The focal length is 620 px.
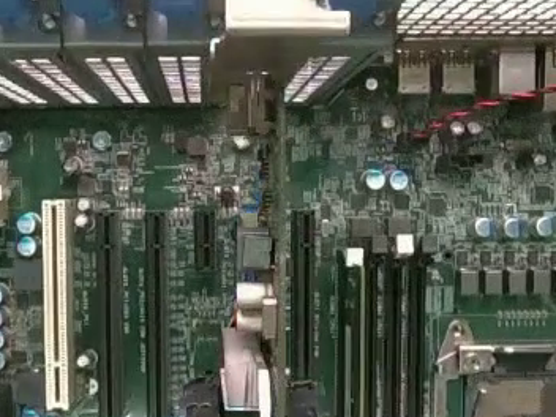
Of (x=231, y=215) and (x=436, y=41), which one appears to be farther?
(x=231, y=215)

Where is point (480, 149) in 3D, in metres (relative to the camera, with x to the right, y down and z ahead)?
(0.086, -0.025, 0.275)

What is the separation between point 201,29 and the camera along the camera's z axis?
0.15 m

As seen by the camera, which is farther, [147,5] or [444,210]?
[444,210]

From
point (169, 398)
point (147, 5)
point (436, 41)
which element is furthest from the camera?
point (169, 398)

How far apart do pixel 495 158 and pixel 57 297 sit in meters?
0.19

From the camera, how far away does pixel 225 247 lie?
0.861 feet

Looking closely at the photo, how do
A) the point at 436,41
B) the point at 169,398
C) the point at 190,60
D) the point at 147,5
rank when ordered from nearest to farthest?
1. the point at 147,5
2. the point at 190,60
3. the point at 436,41
4. the point at 169,398

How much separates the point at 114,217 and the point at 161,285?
3.5cm

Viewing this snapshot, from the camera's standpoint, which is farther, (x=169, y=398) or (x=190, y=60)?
(x=169, y=398)

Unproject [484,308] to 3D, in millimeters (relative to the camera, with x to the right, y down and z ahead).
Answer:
(88, 43, 276)

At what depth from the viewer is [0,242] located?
252 mm

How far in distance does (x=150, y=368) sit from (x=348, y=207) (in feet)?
0.35

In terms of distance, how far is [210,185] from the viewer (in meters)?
0.26

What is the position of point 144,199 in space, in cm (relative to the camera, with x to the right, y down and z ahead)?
(-5.6, -0.4, 25.9)

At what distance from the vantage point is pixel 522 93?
0.23m

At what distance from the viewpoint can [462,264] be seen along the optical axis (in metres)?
0.28

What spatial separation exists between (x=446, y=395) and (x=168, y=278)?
130mm

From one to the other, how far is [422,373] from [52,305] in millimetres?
158

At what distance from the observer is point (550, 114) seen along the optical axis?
0.910ft

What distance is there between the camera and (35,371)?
25.4 cm

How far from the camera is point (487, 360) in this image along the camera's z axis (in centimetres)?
27.2

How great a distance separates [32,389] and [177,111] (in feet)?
0.44
